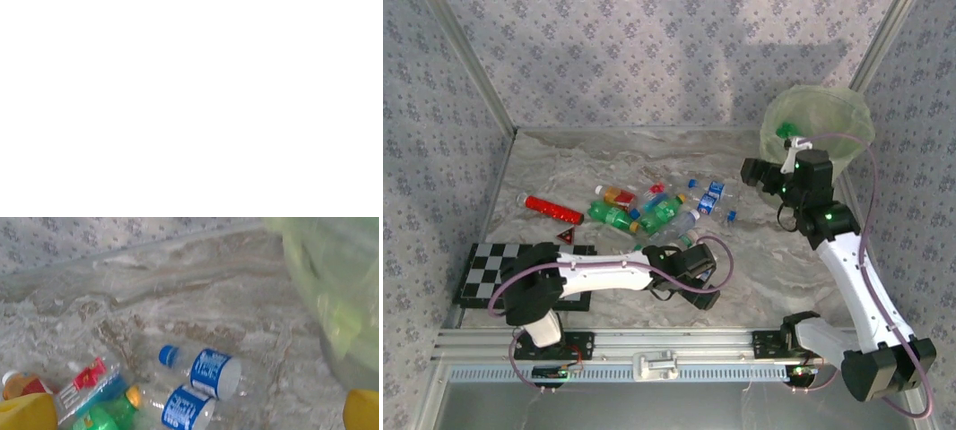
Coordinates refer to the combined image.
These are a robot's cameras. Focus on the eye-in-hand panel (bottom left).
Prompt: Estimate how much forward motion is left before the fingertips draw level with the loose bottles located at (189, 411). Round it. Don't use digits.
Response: seventeen centimetres

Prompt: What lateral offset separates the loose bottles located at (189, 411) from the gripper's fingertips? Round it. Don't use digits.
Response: one centimetre to the left

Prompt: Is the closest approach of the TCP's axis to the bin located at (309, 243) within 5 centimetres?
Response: no

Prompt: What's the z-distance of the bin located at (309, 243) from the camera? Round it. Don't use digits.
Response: fifteen centimetres

